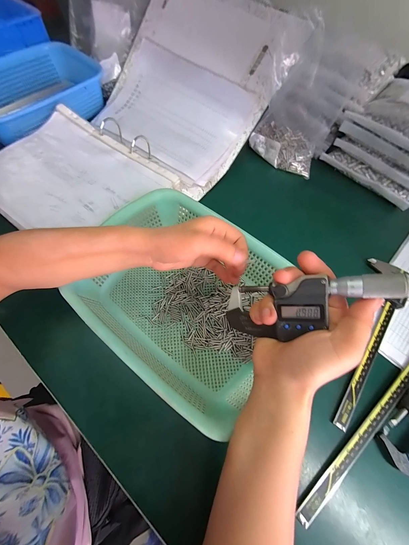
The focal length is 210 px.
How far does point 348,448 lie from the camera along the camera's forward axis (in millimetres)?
250

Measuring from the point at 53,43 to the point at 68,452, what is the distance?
0.82 metres

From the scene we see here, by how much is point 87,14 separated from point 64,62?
0.576 ft

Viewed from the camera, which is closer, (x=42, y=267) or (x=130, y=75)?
(x=42, y=267)

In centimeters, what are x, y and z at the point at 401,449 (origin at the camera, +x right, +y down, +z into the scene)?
(23.8, 21.8, 25.1)

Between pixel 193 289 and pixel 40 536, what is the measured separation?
28.6 cm

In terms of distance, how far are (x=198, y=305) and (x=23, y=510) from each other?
0.27 m

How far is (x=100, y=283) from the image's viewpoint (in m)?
0.31

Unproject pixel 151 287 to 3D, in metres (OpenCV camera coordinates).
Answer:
(-0.088, 0.029, 0.336)

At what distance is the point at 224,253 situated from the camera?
8.10 inches

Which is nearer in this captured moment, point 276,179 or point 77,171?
point 77,171

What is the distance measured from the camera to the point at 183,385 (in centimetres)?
25.3

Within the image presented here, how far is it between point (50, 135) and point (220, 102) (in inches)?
13.42

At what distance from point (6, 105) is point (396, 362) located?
897 mm

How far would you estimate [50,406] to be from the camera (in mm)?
311

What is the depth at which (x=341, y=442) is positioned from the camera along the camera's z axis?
0.834ft

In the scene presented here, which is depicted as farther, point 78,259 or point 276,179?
point 276,179

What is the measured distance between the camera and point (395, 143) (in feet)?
1.32

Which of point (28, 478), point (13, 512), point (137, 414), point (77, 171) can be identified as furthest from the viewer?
point (77, 171)

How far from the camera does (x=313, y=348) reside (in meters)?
0.16

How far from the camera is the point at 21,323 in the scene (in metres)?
0.29

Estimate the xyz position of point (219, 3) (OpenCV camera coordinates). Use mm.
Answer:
(26, -522, 467)

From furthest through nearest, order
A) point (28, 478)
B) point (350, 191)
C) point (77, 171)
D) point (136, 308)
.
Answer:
point (350, 191) > point (77, 171) > point (136, 308) > point (28, 478)
